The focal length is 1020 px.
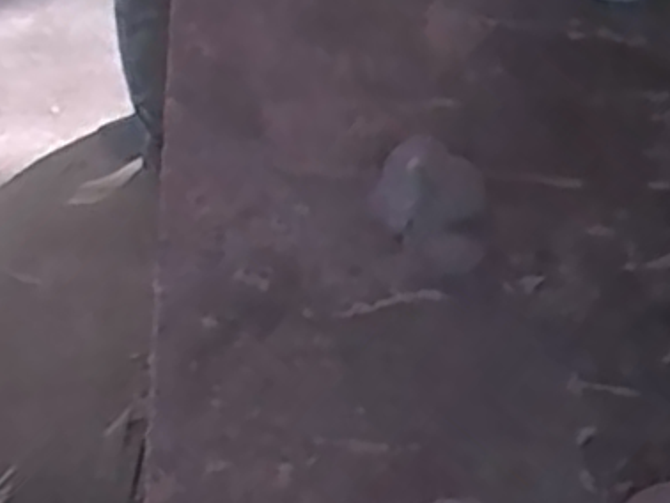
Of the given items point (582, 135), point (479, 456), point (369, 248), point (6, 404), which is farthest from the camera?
point (6, 404)

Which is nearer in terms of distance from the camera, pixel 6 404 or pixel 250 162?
pixel 250 162

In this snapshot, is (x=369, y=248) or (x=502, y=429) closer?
(x=502, y=429)

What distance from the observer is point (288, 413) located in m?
0.744

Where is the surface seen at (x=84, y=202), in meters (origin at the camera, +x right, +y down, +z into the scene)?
(-0.444, -0.086, 1.806)

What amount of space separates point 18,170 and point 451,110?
3.890ft

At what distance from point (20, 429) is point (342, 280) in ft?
3.122

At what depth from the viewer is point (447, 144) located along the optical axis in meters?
0.850

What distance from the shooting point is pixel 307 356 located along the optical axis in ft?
2.528

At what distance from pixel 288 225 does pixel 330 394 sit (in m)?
0.157

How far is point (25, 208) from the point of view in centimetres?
183.0

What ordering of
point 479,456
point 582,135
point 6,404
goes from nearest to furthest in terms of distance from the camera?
point 479,456, point 582,135, point 6,404

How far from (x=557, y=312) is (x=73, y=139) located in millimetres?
1316

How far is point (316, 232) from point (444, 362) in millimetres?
154

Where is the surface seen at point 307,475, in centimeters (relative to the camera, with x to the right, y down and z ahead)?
(-1.9, 15.9, 71.6)

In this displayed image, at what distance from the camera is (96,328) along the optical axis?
1670 mm

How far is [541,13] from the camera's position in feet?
3.240

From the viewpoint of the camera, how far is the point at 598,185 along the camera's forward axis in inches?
34.61

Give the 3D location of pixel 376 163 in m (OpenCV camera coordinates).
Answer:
(0.035, -0.074, 0.877)

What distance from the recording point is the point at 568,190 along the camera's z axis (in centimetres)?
87.5

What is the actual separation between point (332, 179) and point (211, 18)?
21.8cm

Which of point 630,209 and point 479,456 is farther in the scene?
point 630,209

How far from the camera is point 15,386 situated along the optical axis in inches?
64.56
